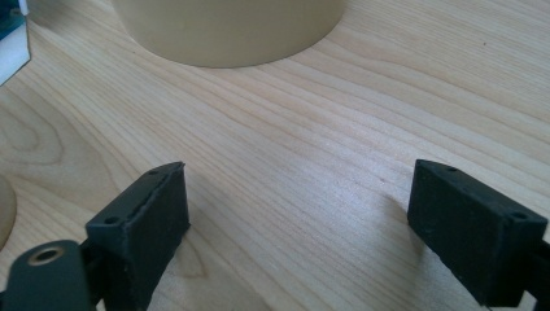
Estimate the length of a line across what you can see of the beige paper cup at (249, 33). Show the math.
Physical size ≈ 9.8 cm
Edge pixels: (130, 33), (326, 33)
Apparent size = 326 - 130 = 196 px
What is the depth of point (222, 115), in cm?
12.2
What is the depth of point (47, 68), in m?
0.14
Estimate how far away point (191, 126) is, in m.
0.12
